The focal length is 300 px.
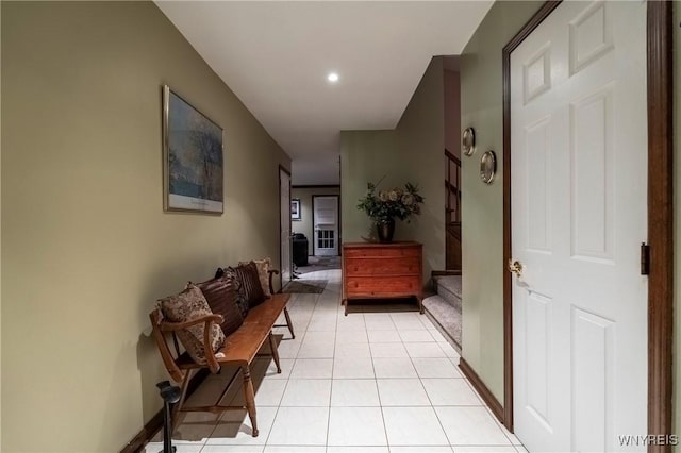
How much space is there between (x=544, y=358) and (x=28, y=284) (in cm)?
211

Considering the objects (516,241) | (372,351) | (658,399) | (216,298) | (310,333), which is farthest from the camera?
(310,333)

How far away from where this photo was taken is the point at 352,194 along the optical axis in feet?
15.4

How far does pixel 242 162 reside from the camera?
331 cm

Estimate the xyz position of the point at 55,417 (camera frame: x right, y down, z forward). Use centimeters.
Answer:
(-108, 72, 113)

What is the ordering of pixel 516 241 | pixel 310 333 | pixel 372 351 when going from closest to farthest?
pixel 516 241 < pixel 372 351 < pixel 310 333

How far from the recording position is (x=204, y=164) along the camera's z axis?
232cm

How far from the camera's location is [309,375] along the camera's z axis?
2334mm

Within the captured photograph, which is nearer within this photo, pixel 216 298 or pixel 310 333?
pixel 216 298

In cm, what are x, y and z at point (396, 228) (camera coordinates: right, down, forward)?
(88, 3, 471)

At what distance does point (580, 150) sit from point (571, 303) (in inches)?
24.0

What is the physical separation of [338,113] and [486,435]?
11.2 feet

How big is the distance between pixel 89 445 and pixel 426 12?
113 inches

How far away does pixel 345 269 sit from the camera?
3902 millimetres

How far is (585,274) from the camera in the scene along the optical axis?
113 cm

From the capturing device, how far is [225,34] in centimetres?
207

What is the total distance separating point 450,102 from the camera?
5.35m

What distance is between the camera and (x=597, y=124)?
1.07 m

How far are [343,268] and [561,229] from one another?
2910mm

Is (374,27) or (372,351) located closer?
(374,27)

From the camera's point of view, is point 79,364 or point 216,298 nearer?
point 79,364

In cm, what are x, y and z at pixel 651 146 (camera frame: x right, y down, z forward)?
(90, -23, 86)

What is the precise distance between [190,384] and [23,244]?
1531mm
